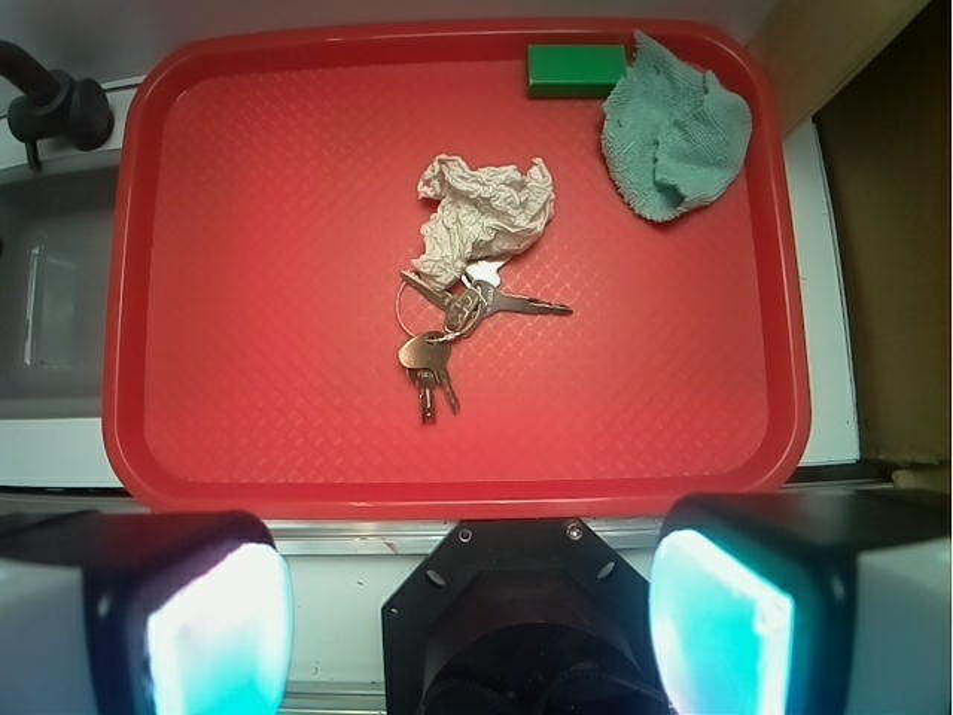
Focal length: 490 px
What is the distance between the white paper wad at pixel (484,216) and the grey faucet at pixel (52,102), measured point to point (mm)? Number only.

288

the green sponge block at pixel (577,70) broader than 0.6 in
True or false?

True

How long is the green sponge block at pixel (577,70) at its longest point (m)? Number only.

0.061

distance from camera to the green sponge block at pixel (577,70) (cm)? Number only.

29.8

